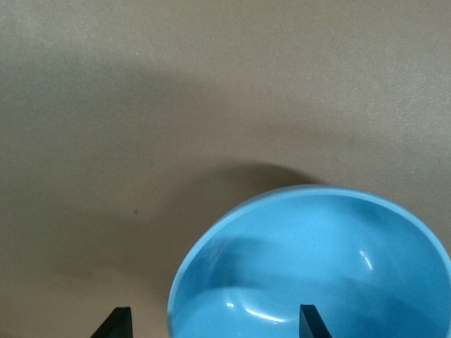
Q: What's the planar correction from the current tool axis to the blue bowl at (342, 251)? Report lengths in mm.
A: right 73 and up 28
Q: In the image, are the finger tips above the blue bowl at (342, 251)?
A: no
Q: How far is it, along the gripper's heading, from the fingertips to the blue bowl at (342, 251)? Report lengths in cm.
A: 2.2
